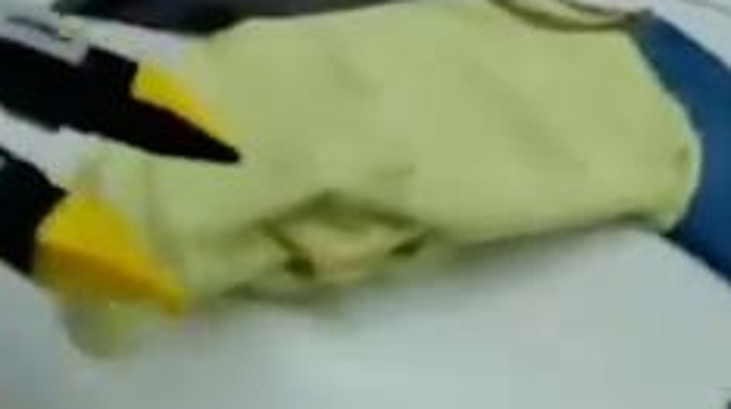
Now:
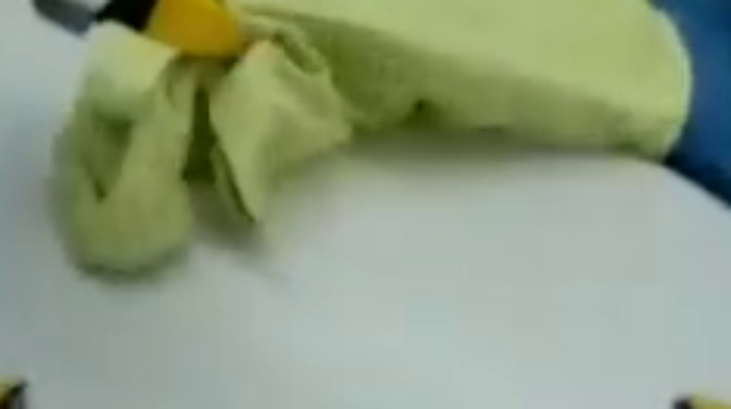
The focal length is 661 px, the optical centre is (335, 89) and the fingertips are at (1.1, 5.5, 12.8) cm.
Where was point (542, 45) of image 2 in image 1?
[552, 115]
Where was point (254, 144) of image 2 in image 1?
[264, 195]
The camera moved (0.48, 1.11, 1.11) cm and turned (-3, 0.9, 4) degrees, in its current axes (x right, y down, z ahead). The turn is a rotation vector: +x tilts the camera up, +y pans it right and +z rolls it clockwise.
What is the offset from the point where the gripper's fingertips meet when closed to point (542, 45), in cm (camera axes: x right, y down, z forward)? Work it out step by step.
In image 1: (552, 115)
Lens distortion: too large to triangulate
Depth: about 33.1 cm
Right of the camera: about 10.7 cm
Down from the camera: about -2.3 cm
From the fingertips = (right, down, depth) - fingertips = (10.7, -2.3, 33.1) - (1.1, 5.5, 12.8) = (9.6, -7.8, 20.3) cm
Between the fingers? no
